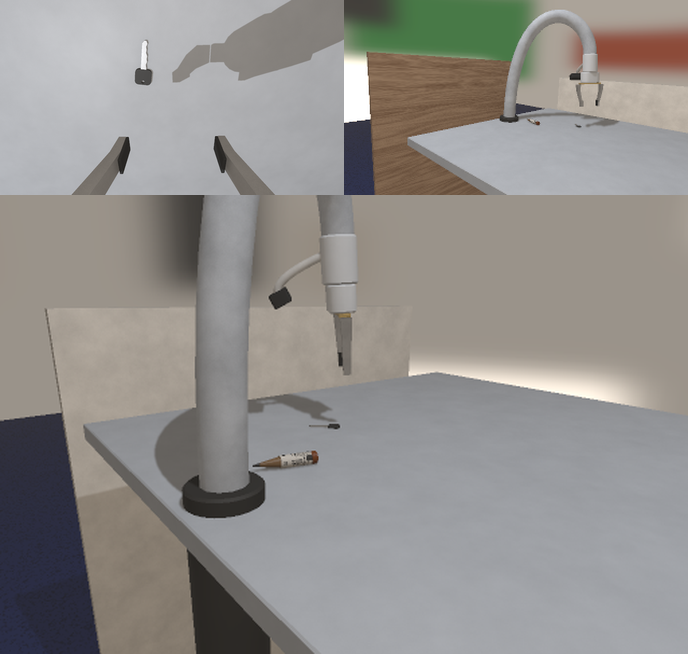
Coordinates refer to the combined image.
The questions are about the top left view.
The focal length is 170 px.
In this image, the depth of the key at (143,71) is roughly 21.0 cm.
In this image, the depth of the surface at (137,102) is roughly 23.4 cm.
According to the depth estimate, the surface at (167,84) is 22.3 cm from the camera.
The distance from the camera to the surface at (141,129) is 25.6 cm.
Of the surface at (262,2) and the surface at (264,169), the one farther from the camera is the surface at (264,169).
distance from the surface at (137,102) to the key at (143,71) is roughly 4.7 cm
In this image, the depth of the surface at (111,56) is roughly 20.3 cm.
